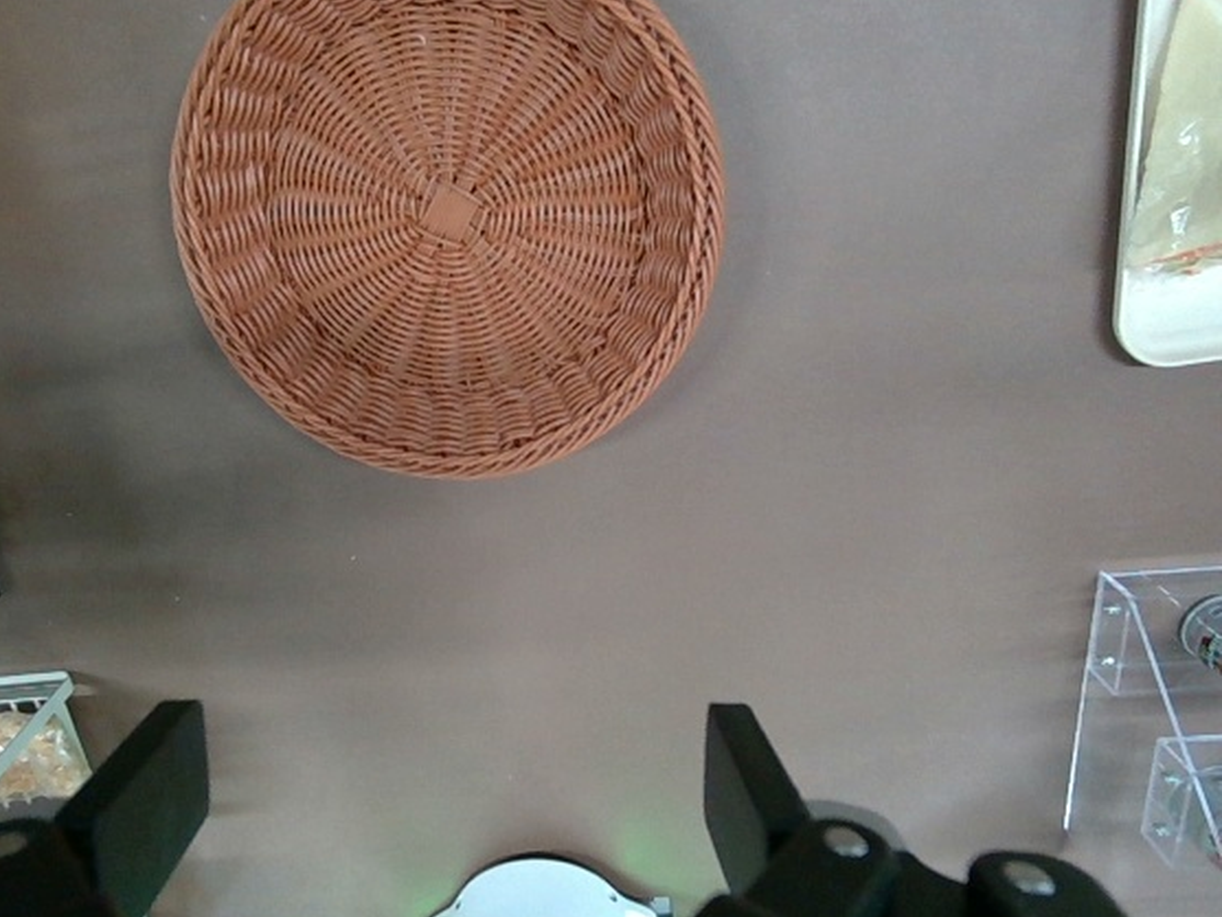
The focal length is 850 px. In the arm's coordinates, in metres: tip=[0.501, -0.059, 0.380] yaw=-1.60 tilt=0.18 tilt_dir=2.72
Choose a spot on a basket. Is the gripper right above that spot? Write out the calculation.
Basket: pixel (448, 180)
Spot straight below the gripper: (543, 332)
Offset right in the picture ≈ -0.054 m
Offset up in the picture ≈ 0.087 m
Picture right, in the arm's axes = (cos(yaw), sin(yaw)) = (cos(-1.60), sin(-1.60)) = (-0.029, -1.000)
Picture up, in the arm's axes = (-sin(yaw), cos(yaw)) = (1.000, -0.029)
Move = offset right × picture right + offset up × picture up = -0.054 × (-0.029, -1.000) + 0.087 × (1.000, -0.029) = (0.089, 0.051) m
Goal = tip + move = (0.501, -0.059) + (0.089, 0.051) = (0.590, -0.008) m
Length of the move = √(0.089² + 0.051²) = 0.103 m
Lined up (within 0.02 m)? 0.103 ≥ 0.02, so no
